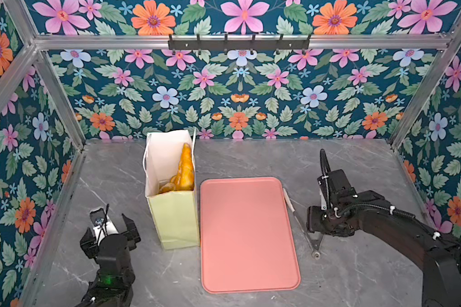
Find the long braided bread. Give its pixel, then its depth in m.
(183, 179), 0.892 m
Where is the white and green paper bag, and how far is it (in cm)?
(175, 214), 83.4 cm
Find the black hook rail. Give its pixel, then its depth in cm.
(197, 45), 93.7 cm
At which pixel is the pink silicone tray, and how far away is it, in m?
(248, 241), 0.972 m
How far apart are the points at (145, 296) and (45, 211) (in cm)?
45.6
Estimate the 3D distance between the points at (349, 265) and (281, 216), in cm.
23.5
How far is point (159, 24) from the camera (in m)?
0.923
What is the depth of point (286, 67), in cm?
103.8
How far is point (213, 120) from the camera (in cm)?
120.6
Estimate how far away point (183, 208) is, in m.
0.795
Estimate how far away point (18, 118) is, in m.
0.929
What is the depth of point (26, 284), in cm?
95.4
